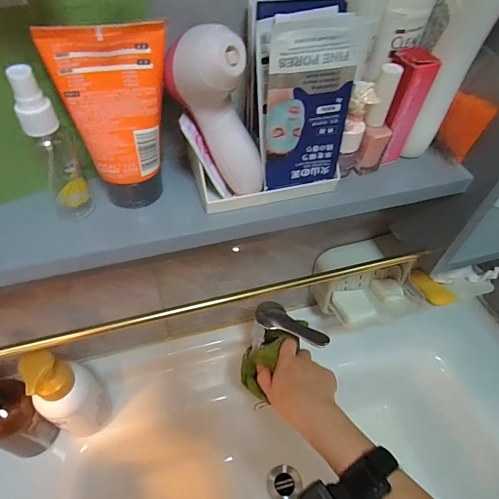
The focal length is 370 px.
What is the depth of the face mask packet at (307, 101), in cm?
27.8
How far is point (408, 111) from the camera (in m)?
0.306
